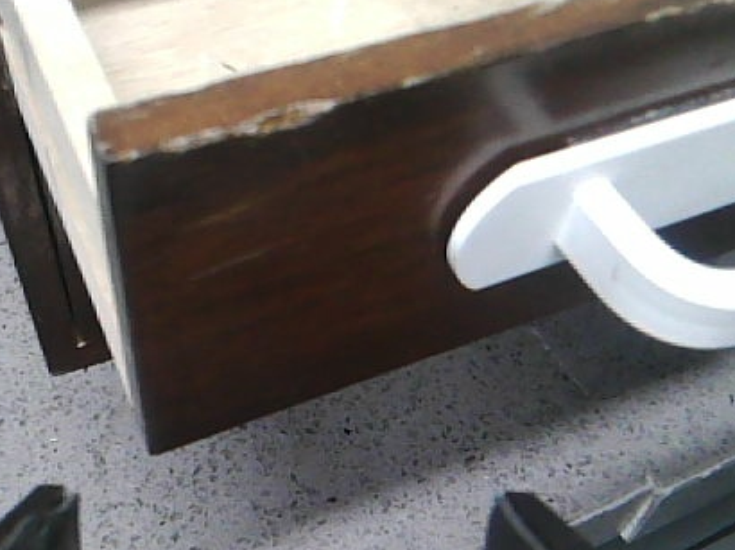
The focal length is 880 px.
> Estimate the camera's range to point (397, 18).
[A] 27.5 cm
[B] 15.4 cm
A
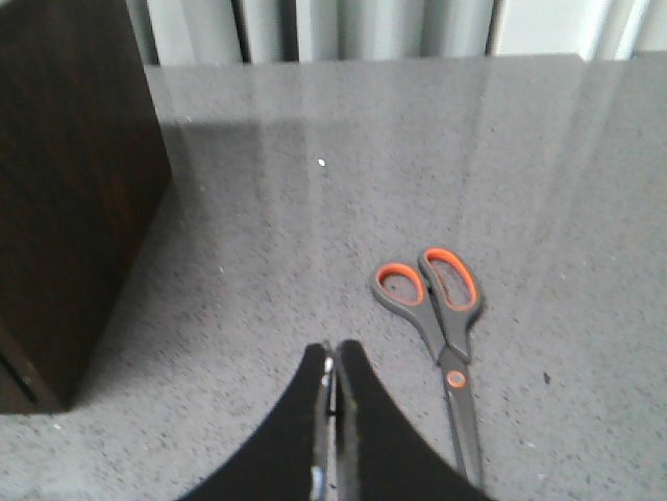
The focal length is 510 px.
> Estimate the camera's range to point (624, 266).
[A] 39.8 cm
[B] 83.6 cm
A
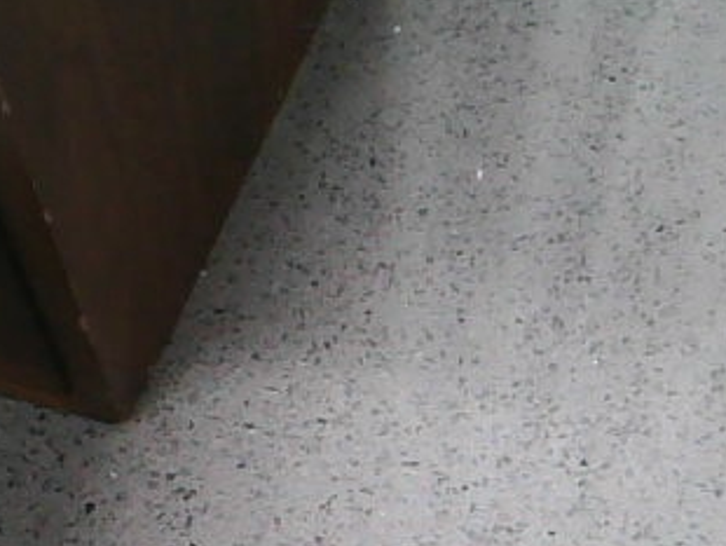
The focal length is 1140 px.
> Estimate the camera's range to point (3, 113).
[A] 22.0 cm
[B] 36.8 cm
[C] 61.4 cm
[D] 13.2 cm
A
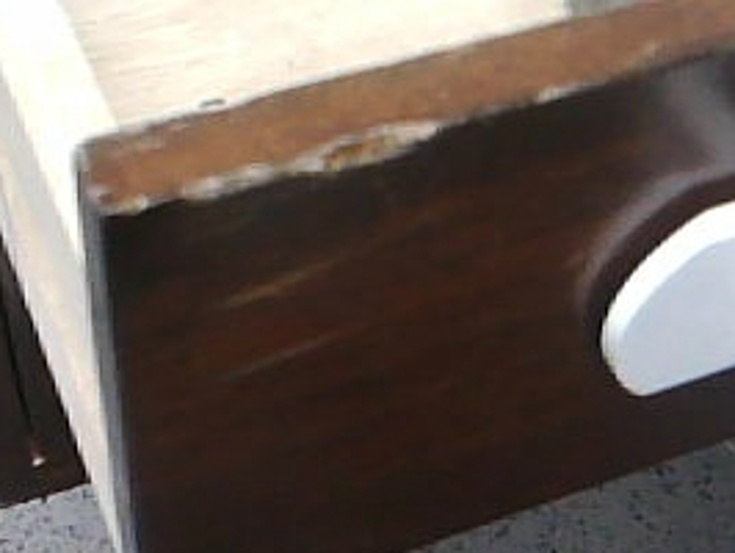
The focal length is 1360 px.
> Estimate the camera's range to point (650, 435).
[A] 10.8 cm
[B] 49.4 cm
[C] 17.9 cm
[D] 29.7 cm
C
